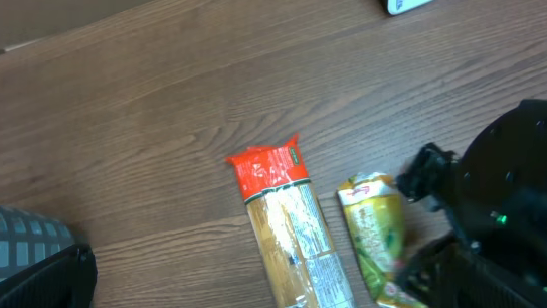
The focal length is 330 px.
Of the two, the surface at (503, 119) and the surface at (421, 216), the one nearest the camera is the surface at (503, 119).
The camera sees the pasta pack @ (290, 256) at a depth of 34.9 cm.
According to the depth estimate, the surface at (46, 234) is 36.1 cm from the camera.
